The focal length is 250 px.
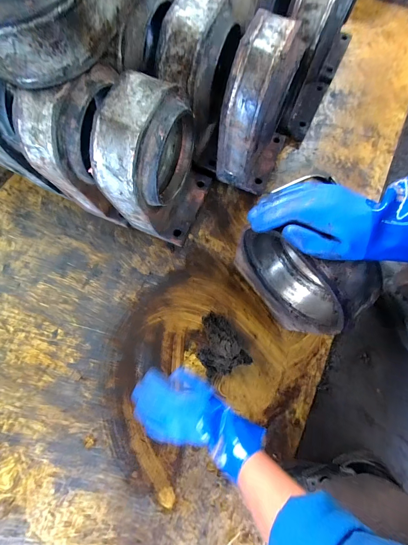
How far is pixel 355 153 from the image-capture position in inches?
30.14

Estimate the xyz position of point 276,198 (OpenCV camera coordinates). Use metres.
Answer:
(0.103, -0.106, 0.357)

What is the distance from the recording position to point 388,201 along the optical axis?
0.991ft

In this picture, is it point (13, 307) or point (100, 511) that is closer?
point (100, 511)

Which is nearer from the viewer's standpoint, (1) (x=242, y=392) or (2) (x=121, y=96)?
(2) (x=121, y=96)

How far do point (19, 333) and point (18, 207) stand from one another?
0.34 metres

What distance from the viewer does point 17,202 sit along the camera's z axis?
0.69m

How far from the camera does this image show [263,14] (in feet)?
1.47

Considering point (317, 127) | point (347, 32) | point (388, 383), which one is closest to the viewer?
point (388, 383)

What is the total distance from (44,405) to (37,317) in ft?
0.66

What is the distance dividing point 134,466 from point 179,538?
0.535ft

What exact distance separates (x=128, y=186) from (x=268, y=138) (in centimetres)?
34.1

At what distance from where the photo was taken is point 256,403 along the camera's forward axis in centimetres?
57.1

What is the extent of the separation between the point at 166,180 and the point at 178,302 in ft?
0.97

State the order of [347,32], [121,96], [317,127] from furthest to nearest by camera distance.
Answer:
[347,32] > [317,127] > [121,96]

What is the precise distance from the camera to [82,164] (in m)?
0.46

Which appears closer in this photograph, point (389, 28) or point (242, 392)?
point (242, 392)

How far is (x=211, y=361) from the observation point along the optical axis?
1.867 ft

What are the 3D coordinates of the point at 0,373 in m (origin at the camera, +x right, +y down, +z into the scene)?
(-0.476, 0.237, 0.586)

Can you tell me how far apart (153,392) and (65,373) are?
24.6 cm

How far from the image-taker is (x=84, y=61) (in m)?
0.39

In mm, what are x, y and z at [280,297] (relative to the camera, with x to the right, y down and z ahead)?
(159, 51, 521)

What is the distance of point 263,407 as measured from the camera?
56.8 centimetres
